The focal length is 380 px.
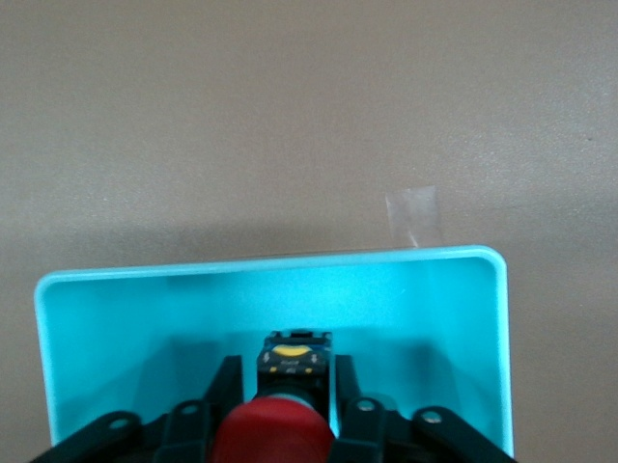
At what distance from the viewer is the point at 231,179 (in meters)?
0.182

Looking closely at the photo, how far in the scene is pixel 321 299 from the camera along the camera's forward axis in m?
0.184

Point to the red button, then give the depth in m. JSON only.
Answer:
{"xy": [274, 432], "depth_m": 0.105}

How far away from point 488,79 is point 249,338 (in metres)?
0.168

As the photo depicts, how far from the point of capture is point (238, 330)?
0.617ft

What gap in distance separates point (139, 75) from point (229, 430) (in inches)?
6.52

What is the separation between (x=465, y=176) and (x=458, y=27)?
6.8cm

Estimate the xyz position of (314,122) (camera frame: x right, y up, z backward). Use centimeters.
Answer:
(0.1, 5.4, -17.7)

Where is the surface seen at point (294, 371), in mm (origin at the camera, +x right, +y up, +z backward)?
(-7, -50, -138)

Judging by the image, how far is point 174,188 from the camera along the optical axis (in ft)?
0.605

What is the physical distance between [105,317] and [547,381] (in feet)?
0.655

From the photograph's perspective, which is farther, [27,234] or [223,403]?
[27,234]

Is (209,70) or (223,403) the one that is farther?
(209,70)

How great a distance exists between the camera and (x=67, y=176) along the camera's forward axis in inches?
7.41

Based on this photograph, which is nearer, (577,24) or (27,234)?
(577,24)

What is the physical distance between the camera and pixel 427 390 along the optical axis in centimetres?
18.1

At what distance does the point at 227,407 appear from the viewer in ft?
0.439

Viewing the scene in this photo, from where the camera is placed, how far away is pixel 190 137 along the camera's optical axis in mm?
182
